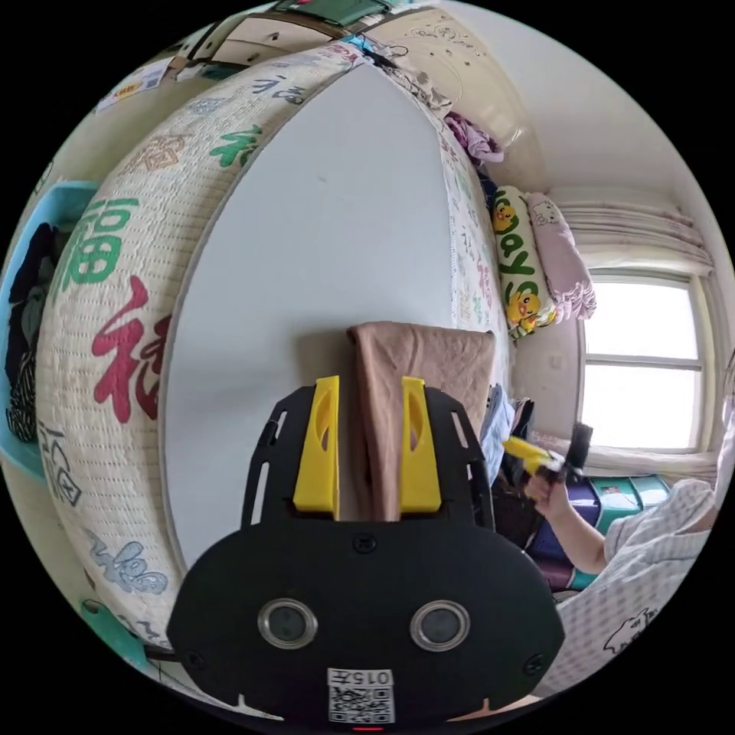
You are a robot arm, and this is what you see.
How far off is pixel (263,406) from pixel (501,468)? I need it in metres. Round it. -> About 1.03 m.
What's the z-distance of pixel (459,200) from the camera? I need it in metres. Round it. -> About 0.59 m.
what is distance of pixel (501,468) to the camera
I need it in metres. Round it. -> About 0.82 m.
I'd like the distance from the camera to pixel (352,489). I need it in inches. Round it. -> About 9 in.
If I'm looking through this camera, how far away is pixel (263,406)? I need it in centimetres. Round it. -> About 16 cm.
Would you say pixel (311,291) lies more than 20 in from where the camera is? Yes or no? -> No.
